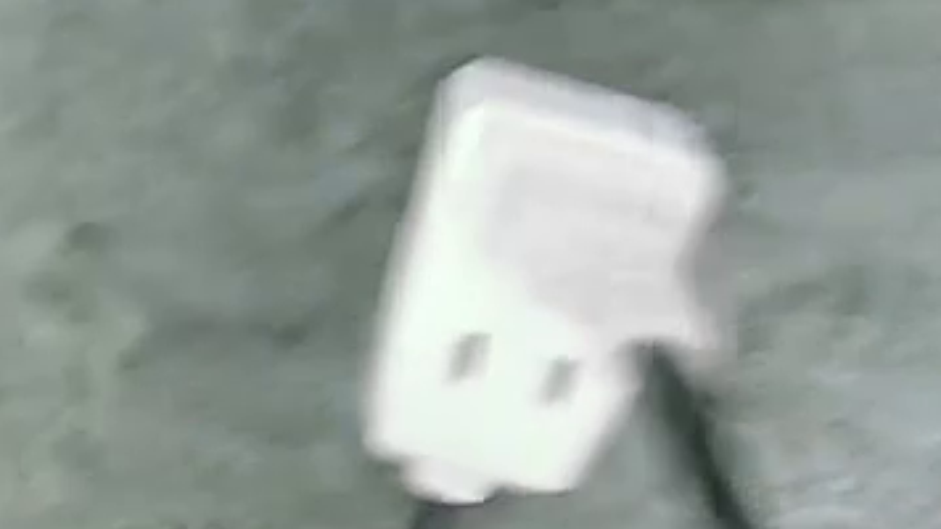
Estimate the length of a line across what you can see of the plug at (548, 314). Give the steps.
Real span ~ 5.2 cm
Opposite edges: (500, 488), (611, 91)
Span in the image = sqrt((611 - 500)**2 + (488 - 91)**2) = 412 px
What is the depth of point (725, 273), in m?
0.159
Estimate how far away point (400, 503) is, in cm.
18.0
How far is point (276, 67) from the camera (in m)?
0.149
